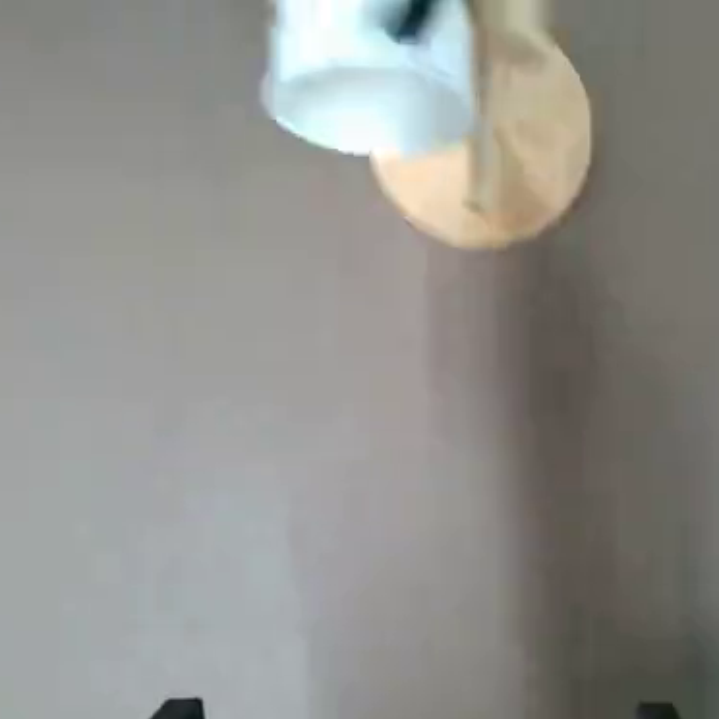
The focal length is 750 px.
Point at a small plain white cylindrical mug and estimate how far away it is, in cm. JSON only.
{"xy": [348, 87], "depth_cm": 32.4}
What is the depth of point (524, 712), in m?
0.56
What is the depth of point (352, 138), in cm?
36.7
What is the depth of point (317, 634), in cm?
54.4
